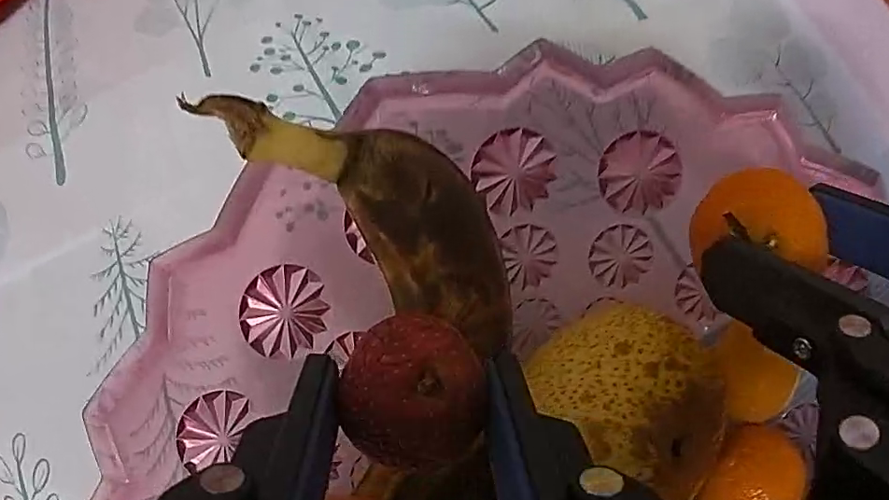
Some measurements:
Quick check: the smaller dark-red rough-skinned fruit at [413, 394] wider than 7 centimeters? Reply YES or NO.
NO

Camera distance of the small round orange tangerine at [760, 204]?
about 12.3 centimeters

